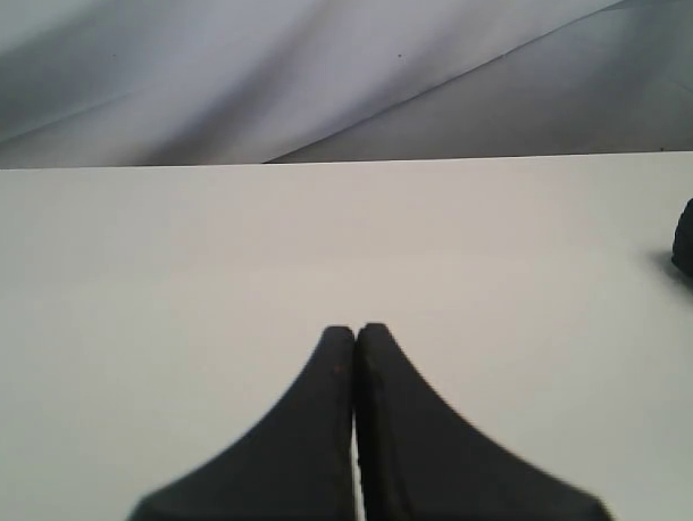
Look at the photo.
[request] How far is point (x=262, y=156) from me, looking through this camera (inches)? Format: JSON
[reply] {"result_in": 37.6}
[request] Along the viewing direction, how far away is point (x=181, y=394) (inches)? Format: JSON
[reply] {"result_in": 14.6}
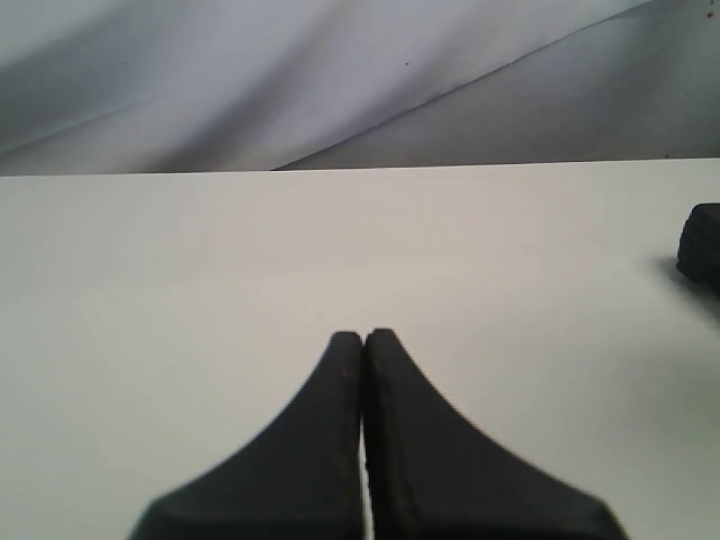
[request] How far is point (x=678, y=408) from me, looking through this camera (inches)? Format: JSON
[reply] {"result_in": 14.2}
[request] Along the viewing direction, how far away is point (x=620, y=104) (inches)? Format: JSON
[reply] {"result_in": 38.5}
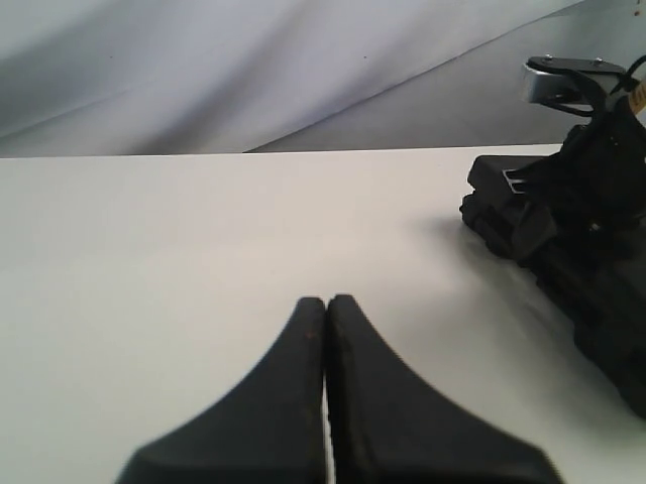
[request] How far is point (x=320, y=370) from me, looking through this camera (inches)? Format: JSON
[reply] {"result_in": 3.3}
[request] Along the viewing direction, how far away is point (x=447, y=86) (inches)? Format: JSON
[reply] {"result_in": 37.3}
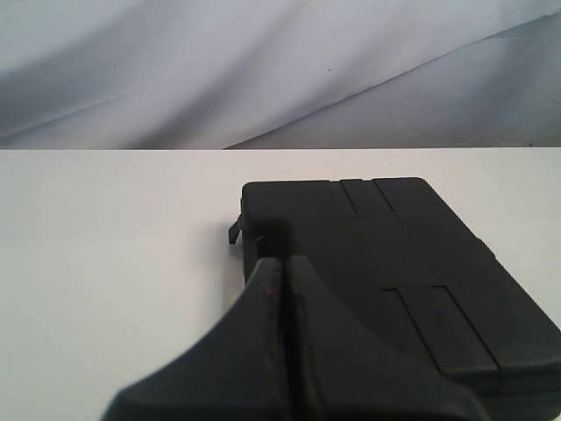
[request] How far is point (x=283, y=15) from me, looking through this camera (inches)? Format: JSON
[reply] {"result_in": 33.5}
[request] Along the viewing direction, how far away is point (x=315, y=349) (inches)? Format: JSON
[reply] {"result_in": 2.8}
